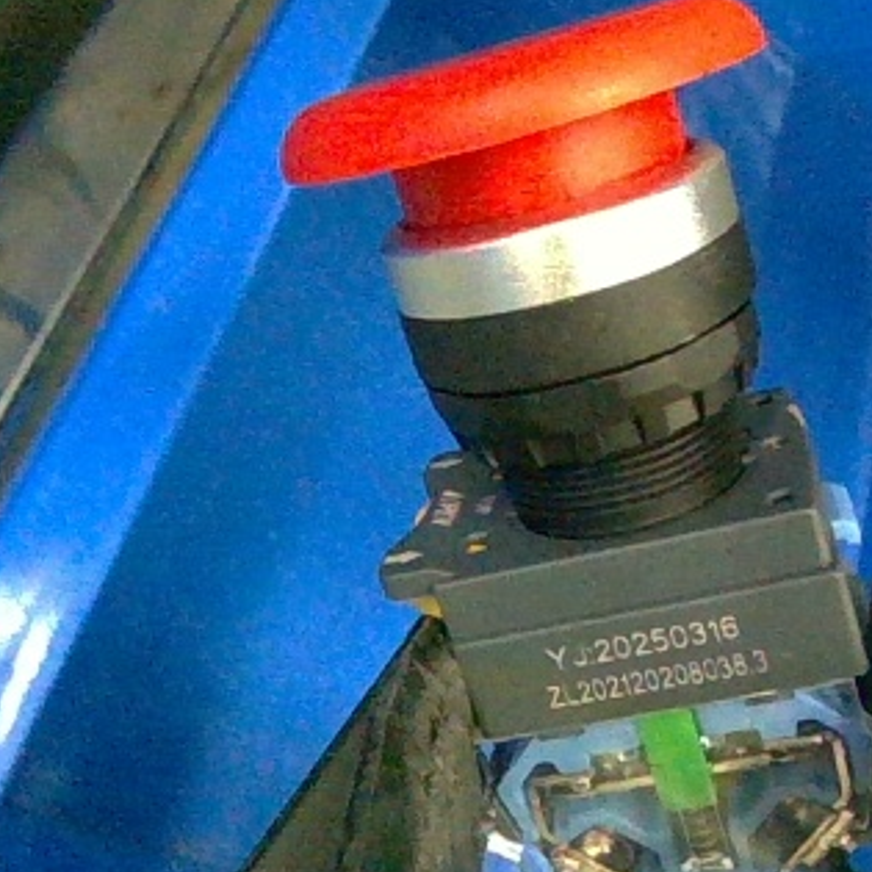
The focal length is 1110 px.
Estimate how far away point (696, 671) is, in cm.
8.8
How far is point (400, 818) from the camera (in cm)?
7.3
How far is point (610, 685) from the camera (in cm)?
8.8
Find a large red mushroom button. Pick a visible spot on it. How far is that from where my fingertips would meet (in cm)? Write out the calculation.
Where the fingertips would meet: pixel (671, 626), depth: about 10.0 cm
Large red mushroom button: pixel (530, 117), depth: about 7.6 cm
Forward = object depth - fingertip depth = 7.6 - 10.0 = -2.4 cm
Right of the fingertips: about -1.2 cm
Down from the fingertips: about -4.1 cm
Straight-line distance = sqrt(forward^2 + right^2 + down^2) = sqrt((-2.4)^2 + (-1.2)^2 + (-4.1)^2) = 4.9 cm
